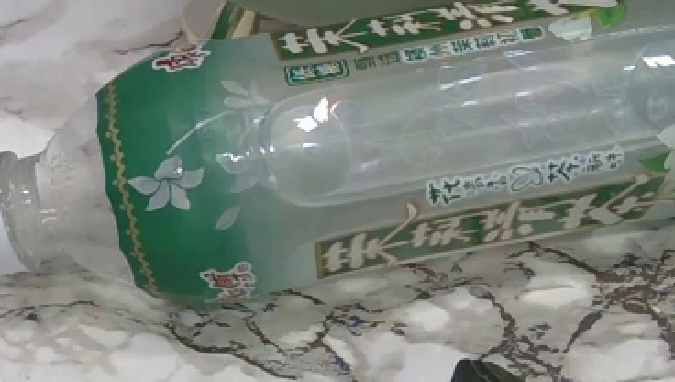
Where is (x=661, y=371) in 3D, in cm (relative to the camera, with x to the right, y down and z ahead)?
(8.1, 4.6, 20.5)

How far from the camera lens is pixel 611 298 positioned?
0.713ft

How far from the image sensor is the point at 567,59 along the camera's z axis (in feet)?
0.604

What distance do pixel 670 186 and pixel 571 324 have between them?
4.4cm

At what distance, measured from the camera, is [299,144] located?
0.174m

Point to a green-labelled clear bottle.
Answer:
(466,134)

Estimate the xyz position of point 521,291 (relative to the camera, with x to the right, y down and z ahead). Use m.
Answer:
(0.049, 0.027, 0.219)

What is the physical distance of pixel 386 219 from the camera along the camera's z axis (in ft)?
0.596

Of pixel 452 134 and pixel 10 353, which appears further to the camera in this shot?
pixel 10 353

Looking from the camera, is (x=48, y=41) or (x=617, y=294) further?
(x=48, y=41)

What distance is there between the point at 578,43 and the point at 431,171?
0.043m

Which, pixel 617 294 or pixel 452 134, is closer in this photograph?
pixel 452 134

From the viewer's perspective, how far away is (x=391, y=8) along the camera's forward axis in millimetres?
232

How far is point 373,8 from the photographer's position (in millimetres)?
232

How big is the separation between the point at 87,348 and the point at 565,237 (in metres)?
0.136

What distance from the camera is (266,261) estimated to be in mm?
181

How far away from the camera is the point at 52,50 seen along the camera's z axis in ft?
0.905

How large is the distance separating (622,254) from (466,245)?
5.3 cm
